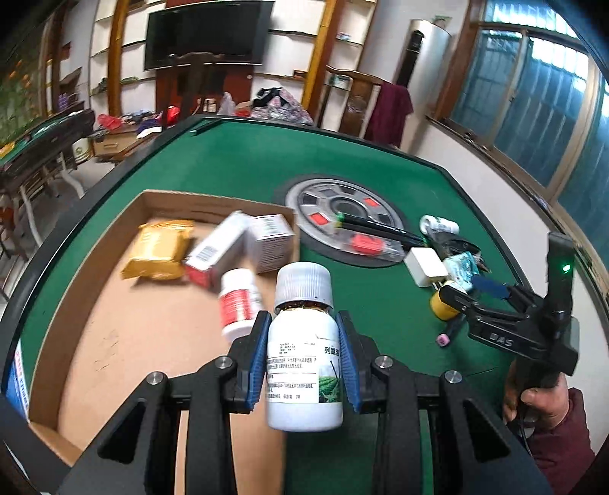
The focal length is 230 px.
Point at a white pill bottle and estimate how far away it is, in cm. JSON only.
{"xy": [239, 305], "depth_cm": 17.1}
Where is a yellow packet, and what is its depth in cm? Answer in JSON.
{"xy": [159, 248], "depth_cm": 19.3}
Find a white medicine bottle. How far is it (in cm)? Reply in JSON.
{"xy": [304, 366], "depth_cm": 8.8}
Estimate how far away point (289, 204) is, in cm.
33.6
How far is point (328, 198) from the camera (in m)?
0.367
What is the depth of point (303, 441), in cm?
13.7
